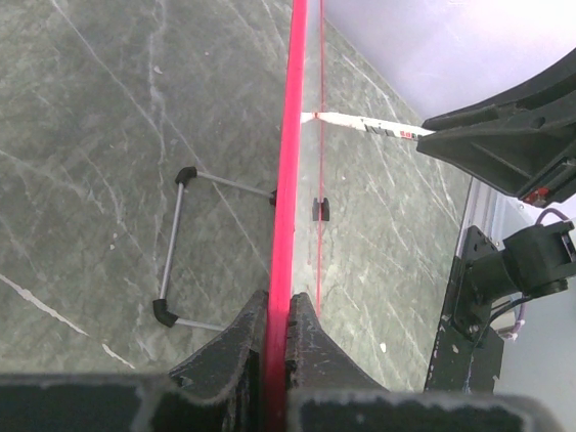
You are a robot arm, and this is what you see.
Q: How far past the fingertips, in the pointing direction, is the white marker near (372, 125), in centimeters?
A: 19.0 centimeters
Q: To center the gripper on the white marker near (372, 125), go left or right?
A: Right
